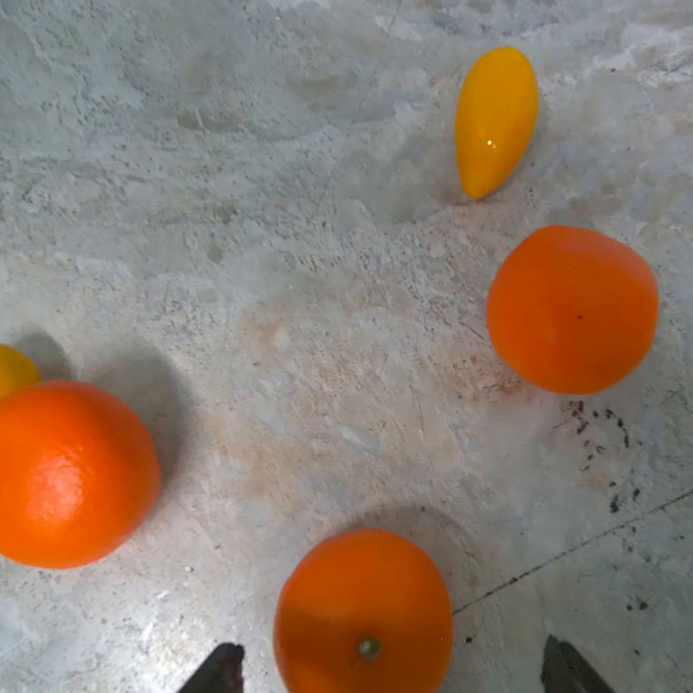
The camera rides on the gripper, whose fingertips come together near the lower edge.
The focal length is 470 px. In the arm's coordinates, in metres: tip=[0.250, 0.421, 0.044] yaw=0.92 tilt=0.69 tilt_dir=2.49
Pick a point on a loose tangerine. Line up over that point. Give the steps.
Loose tangerine: at (366, 635)
Going straight down, the gripper lands at: (386, 658)
Error right in the image ~ -0.004 m
Error up in the image ~ 0.004 m
Image right, in the arm's axes = (cos(yaw), sin(yaw)) = (cos(0.92), sin(0.92)) = (0.606, 0.796)
Image up, in the arm's axes = (-sin(yaw), cos(yaw)) = (-0.796, 0.606)
Move = error right * image right + error up * image up = -0.004 * (0.606, 0.796) + 0.004 * (-0.796, 0.606) = (-0.006, -0.001) m
Target = tip + move = (0.250, 0.421) + (-0.006, -0.001) = (0.244, 0.420) m
Distance to move = sqrt((-0.006)**2 + (-0.001)**2) = 0.006 m
Lined up before the move (within 0.02 m)? 0.006 < 0.02, so yes
